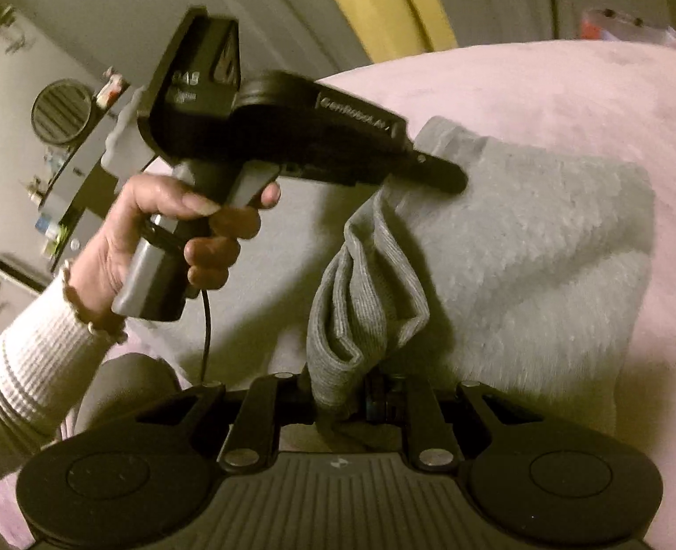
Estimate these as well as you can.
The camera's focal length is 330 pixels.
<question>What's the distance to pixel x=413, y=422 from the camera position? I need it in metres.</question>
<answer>Roughly 0.068 metres from the viewpoint.</answer>
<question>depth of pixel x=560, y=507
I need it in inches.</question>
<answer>Around 1.4 inches.</answer>
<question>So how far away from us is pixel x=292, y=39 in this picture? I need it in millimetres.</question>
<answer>Roughly 1018 millimetres.</answer>
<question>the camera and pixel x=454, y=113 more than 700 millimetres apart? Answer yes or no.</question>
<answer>No</answer>
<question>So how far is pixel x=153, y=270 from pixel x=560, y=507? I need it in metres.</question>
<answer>0.190 metres or so.</answer>
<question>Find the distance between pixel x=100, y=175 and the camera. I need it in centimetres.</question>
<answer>Roughly 139.6 centimetres.</answer>
